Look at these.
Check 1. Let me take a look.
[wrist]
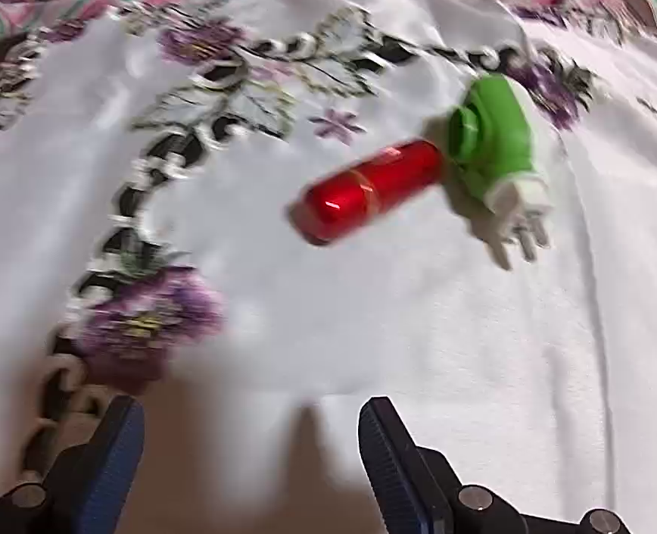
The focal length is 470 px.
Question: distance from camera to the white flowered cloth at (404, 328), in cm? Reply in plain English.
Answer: It's roughly 18.2 centimetres from the lens.

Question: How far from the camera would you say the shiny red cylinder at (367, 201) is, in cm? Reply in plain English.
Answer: I'd estimate 19.1 centimetres.

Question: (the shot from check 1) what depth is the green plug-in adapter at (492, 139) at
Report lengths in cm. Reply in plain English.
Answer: The camera is 19.0 centimetres from the green plug-in adapter at (492, 139).

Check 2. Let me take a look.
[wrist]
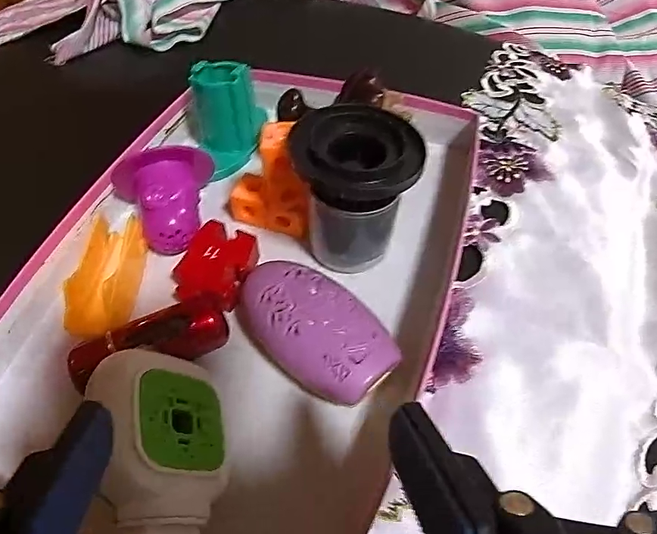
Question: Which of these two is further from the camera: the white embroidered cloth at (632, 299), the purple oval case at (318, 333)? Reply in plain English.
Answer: I think the white embroidered cloth.

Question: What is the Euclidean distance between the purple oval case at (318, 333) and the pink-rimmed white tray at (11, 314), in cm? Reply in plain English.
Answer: 14.9 centimetres or so.

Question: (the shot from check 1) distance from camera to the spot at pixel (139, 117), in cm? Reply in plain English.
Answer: Roughly 24.3 centimetres from the viewpoint.

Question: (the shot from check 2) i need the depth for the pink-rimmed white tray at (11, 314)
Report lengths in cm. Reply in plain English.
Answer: 18.7 centimetres from the camera.

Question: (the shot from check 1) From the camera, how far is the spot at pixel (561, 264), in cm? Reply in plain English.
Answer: The depth is 20.3 centimetres.

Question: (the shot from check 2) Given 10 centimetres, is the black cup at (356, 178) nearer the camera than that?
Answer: nope

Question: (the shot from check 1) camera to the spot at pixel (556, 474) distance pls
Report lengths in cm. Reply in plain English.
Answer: Its depth is about 15.1 centimetres.

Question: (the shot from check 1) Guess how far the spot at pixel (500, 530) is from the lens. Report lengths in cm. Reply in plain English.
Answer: About 6.8 centimetres.

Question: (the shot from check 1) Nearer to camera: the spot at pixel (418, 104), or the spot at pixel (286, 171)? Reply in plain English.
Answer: The spot at pixel (286, 171), I think.

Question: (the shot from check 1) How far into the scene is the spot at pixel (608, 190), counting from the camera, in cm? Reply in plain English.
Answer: I'd estimate 23.3 centimetres.

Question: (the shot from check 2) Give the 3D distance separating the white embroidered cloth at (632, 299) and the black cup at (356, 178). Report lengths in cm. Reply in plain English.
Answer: Somewhere around 18.0 centimetres.

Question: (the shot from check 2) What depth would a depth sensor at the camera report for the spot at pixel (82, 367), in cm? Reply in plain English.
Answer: It's 17.0 centimetres away.

